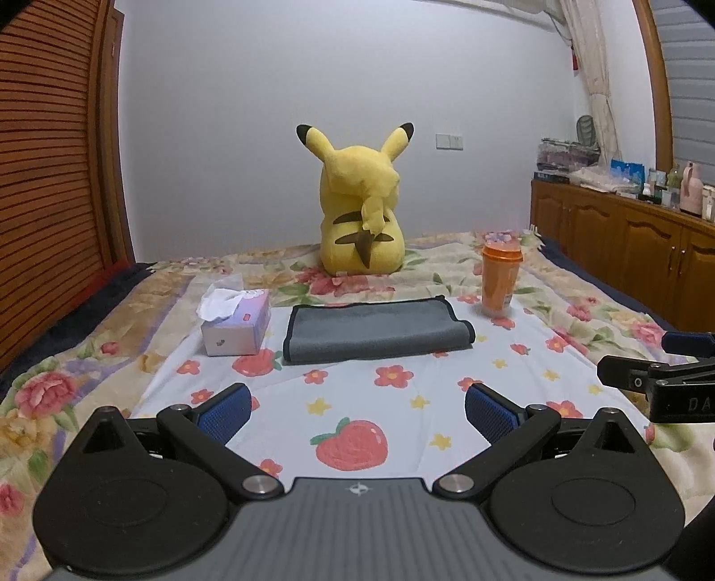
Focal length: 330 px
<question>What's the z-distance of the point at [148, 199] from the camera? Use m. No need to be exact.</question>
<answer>1.6 m.</answer>
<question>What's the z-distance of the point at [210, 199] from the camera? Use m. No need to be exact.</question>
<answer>1.7 m.</answer>
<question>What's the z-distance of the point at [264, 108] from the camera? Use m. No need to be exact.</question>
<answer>1.5 m.</answer>
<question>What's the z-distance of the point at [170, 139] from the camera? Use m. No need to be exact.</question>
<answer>1.5 m.</answer>
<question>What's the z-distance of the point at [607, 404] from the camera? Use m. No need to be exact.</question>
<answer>0.3 m.</answer>
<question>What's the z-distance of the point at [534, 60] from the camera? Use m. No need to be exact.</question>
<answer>1.5 m.</answer>
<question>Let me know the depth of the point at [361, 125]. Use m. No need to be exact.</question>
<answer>1.6 m.</answer>
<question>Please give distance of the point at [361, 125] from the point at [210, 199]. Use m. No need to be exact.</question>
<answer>0.9 m.</answer>
